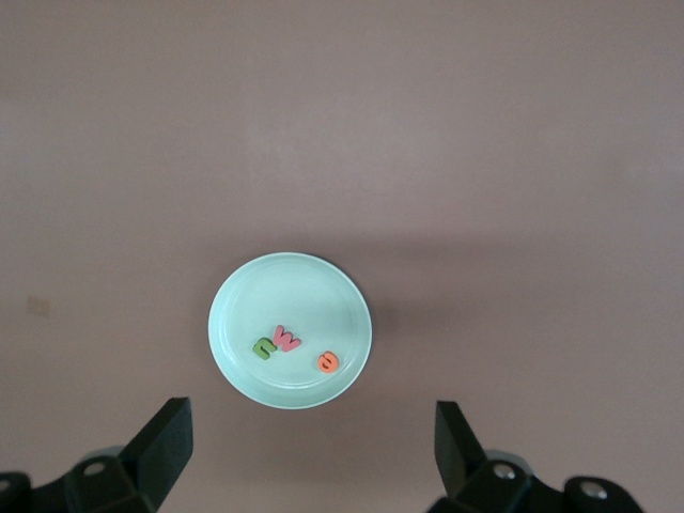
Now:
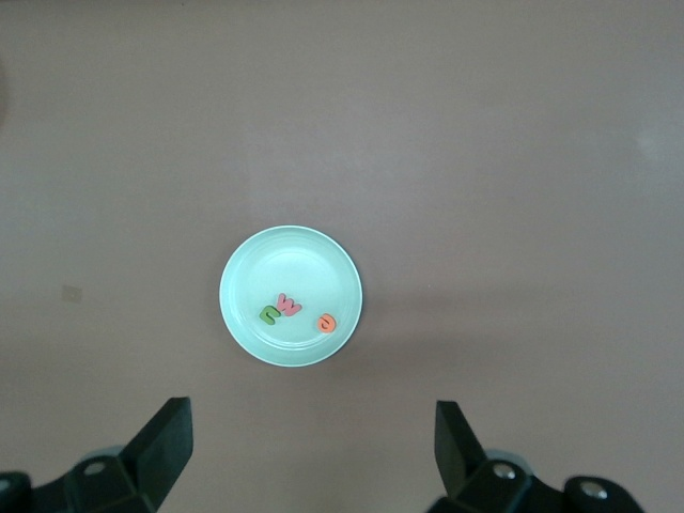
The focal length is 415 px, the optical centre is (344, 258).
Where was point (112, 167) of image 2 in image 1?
[89, 164]
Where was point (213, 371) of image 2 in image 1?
[197, 403]
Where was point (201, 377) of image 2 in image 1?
hidden
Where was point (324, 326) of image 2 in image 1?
[325, 365]
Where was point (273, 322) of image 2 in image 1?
[267, 356]
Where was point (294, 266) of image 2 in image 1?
[296, 296]
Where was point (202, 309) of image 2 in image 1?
[188, 335]
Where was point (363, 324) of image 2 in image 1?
[370, 366]
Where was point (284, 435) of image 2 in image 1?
[273, 476]
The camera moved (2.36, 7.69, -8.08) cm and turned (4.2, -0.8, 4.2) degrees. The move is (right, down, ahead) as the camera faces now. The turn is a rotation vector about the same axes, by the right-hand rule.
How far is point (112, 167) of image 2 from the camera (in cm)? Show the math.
Same point in image 1: (89, 164)
Lens distortion: small
Corrected for the turn = (89, 164) rotated by (-4.2, 0.8, -4.2) degrees = (95, 214)
Shift in y = 214 - 167 = 47 px
Pixels from centre = 214 - 258 = -44 px
Depth = (focal length * move down - pixels from centre * move ahead) / shift = (415 * 7.69 - (-44) * (-8.08)) / 47 = (3191.35 - 355.52) / 47 = 2835.83 / 47 = 60.3 cm
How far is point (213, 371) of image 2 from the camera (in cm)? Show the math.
Same point in image 1: (197, 403)
Lens distortion: small
Corrected for the turn = (197, 403) rotated by (-4.2, 0.8, -4.2) degrees = (212, 448)
Shift in y = 448 - 371 = 77 px
Pixels from centre = 448 - 258 = 190 px
Depth = (focal length * move down - pixels from centre * move ahead) / shift = (415 * 7.69 - 190 * (-8.08)) / 77 = (3191.35 - (-1535.2)) / 77 = 4726.55 / 77 = 61.4 cm
